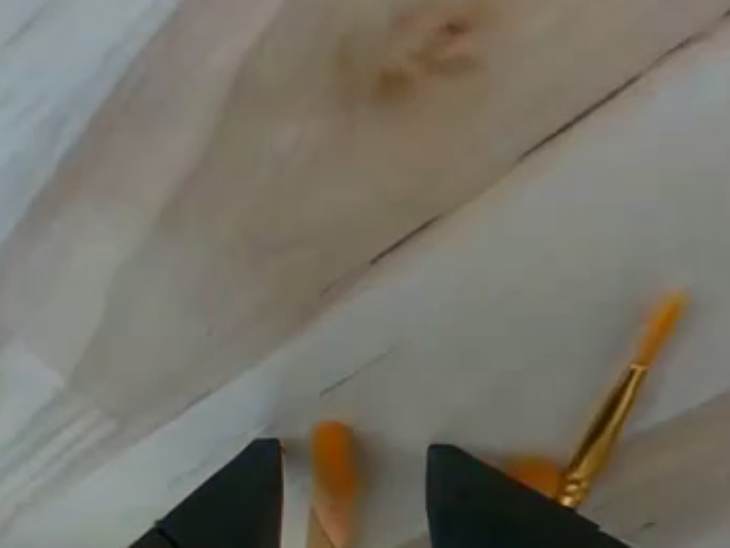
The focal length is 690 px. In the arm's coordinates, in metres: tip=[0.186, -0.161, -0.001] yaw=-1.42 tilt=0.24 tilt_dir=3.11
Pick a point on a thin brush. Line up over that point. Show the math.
Thin brush: at (326, 519)
Spot straight below the gripper: (355, 470)
Gap right in the image ≈ -0.004 m
Gap up in the image ≈ -0.012 m
Image right, in the arm's axes = (cos(yaw), sin(yaw)) = (cos(-1.42), sin(-1.42)) = (0.150, -0.989)
Image up, in the arm's axes = (-sin(yaw), cos(yaw)) = (0.989, 0.150)
Move = gap right × image right + gap up × image up = -0.004 × (0.150, -0.989) + (-0.012) × (0.989, 0.150) = (-0.012, 0.002) m
Target = tip + move = (0.186, -0.161) + (-0.012, 0.002) = (0.174, -0.159) m
Length of the move = √((-0.012)² + 0.002²) = 0.012 m
Lined up to begin with (within 0.02 m)? 0.012 < 0.02, so yes
